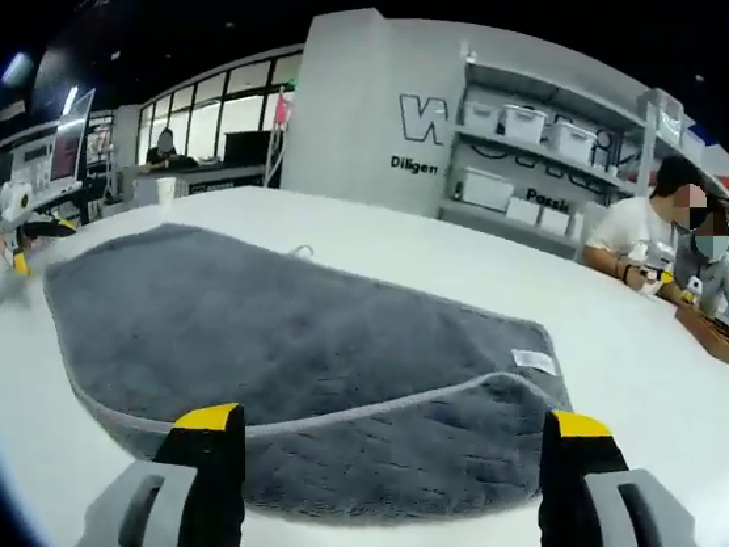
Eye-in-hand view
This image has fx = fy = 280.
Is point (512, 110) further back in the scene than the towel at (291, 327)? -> Yes
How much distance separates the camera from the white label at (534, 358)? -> Roughly 239 millimeters
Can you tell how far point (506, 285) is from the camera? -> Roughly 435 millimeters
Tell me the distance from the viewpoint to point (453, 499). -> Roughly 111 millimeters
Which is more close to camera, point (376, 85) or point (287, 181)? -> Point (376, 85)
